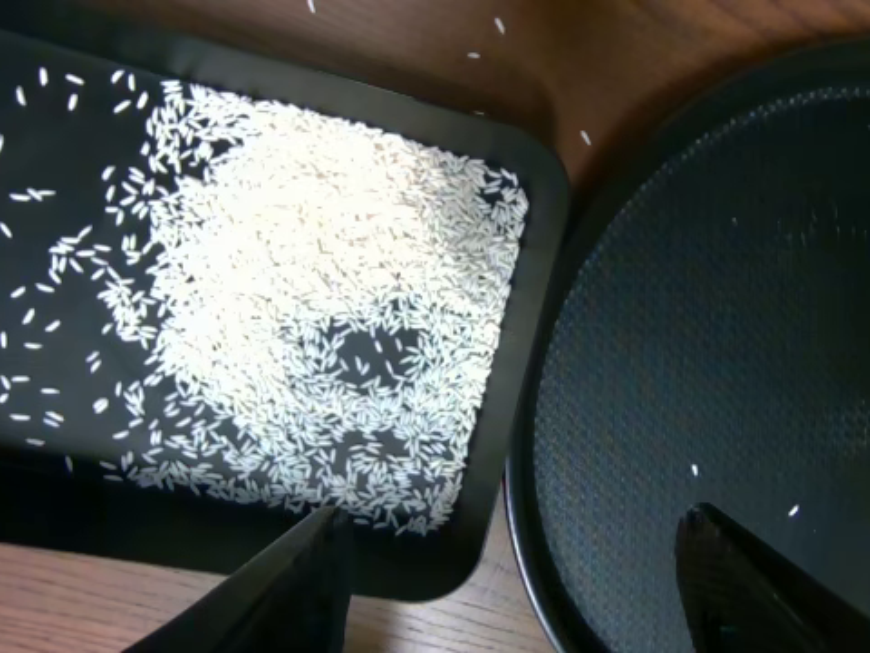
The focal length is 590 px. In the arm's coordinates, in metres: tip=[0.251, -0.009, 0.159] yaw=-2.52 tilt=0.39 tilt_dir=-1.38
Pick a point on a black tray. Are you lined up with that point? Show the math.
Black tray: pixel (19, 501)
Where the gripper would land: (451, 366)
Gap right in the picture: about -0.168 m
Gap up in the picture: about -0.048 m
Picture right, in the arm's axes = (cos(yaw), sin(yaw)) = (cos(-2.52), sin(-2.52)) = (-0.813, -0.582)
Picture up, in the arm's axes = (-sin(yaw), cos(yaw)) = (0.582, -0.813)
Move = gap right * picture right + gap up * picture up = -0.168 * (-0.813, -0.582) + (-0.048) * (0.582, -0.813) = (0.109, 0.137) m
Target = tip + move = (0.251, -0.009) + (0.109, 0.137) = (0.360, 0.128) m
Distance to move = sqrt(0.109^2 + 0.137^2) = 0.175 m
Lined up (within 0.02 m)? 0.175 >= 0.02, so no
